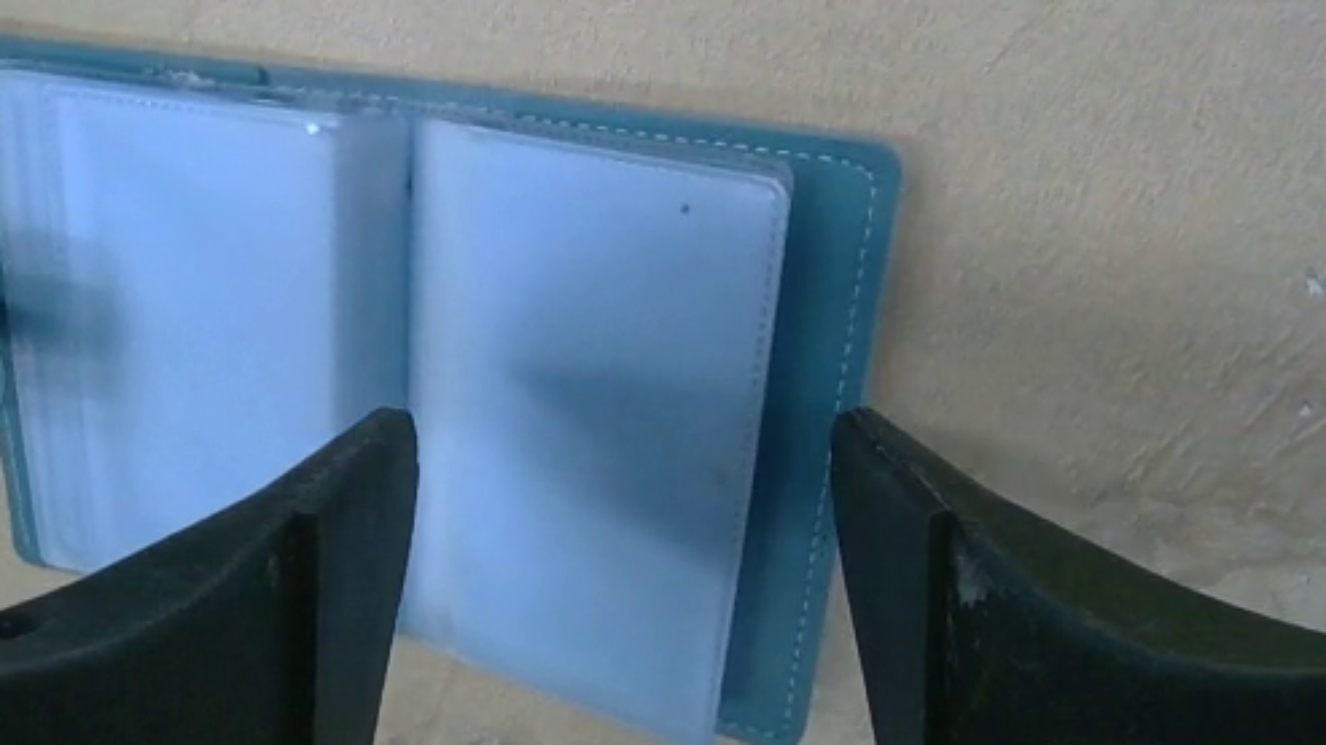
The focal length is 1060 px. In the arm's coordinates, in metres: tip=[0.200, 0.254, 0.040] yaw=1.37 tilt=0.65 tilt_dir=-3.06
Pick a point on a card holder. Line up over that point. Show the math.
Card holder: pixel (617, 305)
Where the gripper would land: (641, 402)
Offset right in the picture: about -0.004 m
Offset up in the picture: about 0.015 m
Picture right, in the arm's axes = (cos(yaw), sin(yaw)) = (cos(1.37), sin(1.37)) = (0.199, 0.980)
Picture up, in the arm's axes = (-sin(yaw), cos(yaw)) = (-0.980, 0.199)
Move = offset right * picture right + offset up * picture up = -0.004 * (0.199, 0.980) + 0.015 * (-0.980, 0.199) = (-0.015, -0.001) m
Target = tip + move = (0.200, 0.254) + (-0.015, -0.001) = (0.185, 0.253) m
Length of the move = sqrt((-0.015)^2 + (-0.001)^2) = 0.015 m
Already lined up (within 0.02 m)? 0.015 < 0.02, so yes
